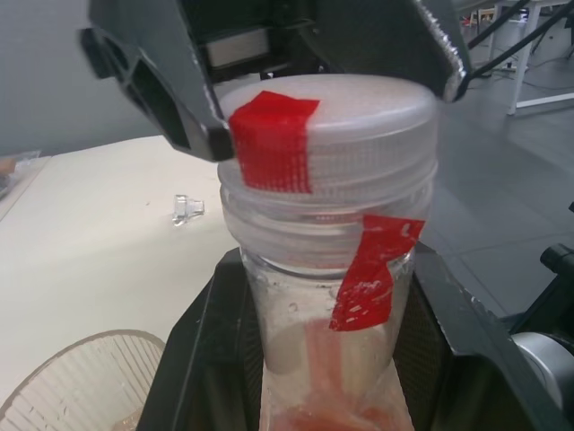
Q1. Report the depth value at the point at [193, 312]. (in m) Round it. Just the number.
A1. 0.06

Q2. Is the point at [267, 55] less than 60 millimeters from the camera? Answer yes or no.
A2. no

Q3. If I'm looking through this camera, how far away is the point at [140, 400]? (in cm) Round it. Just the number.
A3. 18

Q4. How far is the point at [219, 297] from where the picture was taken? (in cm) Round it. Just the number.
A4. 6

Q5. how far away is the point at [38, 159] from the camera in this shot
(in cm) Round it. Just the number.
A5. 60

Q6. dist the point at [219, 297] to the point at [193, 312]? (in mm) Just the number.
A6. 5

